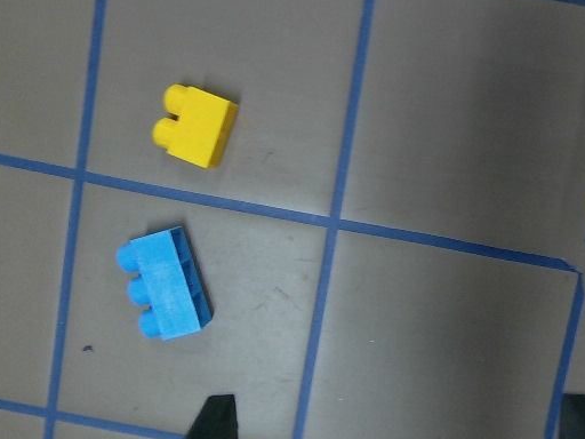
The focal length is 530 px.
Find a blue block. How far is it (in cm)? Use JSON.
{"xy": [166, 285], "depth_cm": 46.4}
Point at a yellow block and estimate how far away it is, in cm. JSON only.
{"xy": [193, 138], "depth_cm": 45.6}
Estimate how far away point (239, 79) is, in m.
0.475
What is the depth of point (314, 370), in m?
0.505
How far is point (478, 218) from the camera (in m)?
0.489
